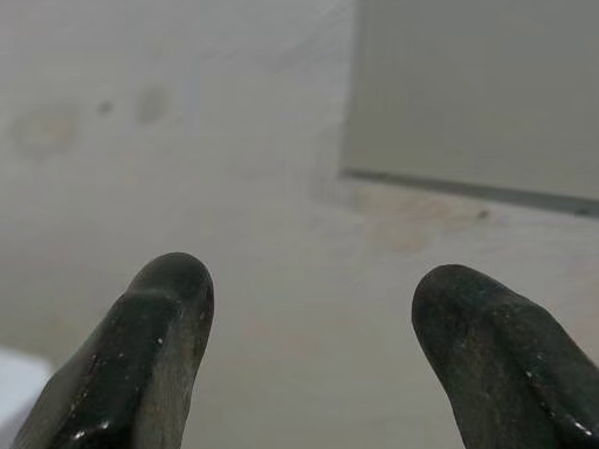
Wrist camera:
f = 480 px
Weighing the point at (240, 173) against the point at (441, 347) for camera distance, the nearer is the point at (441, 347).
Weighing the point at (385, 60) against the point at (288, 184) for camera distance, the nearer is the point at (385, 60).
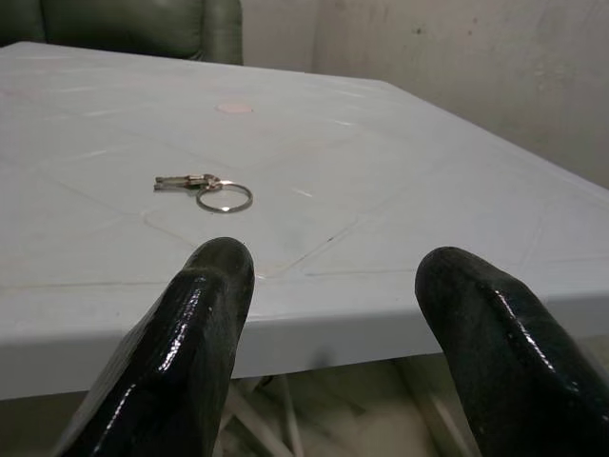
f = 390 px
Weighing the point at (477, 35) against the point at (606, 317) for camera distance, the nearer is the point at (606, 317).
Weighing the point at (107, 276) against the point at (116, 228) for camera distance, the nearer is the point at (107, 276).
